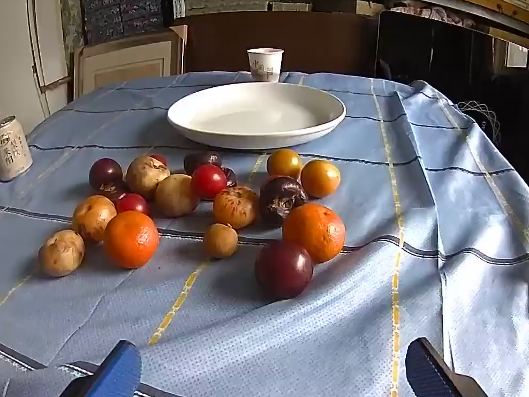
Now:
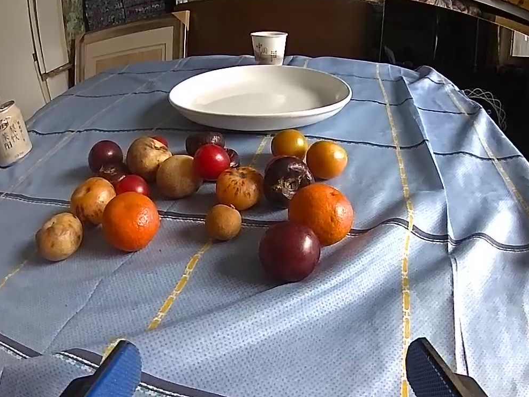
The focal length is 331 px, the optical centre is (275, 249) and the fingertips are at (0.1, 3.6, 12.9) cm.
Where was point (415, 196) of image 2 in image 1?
[406, 213]
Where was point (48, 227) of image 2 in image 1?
[51, 244]
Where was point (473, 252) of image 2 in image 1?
[462, 267]
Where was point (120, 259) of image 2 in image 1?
[121, 276]
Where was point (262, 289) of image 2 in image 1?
[257, 306]
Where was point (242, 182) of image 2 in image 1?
[238, 201]
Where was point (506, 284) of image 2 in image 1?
[495, 297]
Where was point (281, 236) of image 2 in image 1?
[275, 254]
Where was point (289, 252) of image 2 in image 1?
[284, 270]
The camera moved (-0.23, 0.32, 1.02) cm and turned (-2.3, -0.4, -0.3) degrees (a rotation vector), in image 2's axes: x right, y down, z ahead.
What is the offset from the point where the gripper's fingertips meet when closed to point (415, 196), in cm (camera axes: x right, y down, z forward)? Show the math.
Same point in image 1: (406, 213)
Lens distortion: too large to triangulate
Estimated depth ≈ 28.2 cm
Right of the camera ≈ 12.8 cm
Down from the camera ≈ -4.9 cm
Offset = (right, down, depth) − fingertips = (12.8, -4.9, 28.2) − (0.1, 3.6, 12.9) = (12.7, -8.5, 15.3) cm
Between the fingers? no
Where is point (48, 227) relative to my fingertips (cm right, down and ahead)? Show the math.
Same point in image 1: (51, 244)
Lens distortion: too large to triangulate
Estimated depth ≈ 21.8 cm
Right of the camera ≈ -18.0 cm
Down from the camera ≈ -1.8 cm
Offset = (right, down, depth) − fingertips = (-18.0, -1.8, 21.8) − (0.1, 3.6, 12.9) = (-18.1, -5.4, 8.9) cm
Between the fingers? no
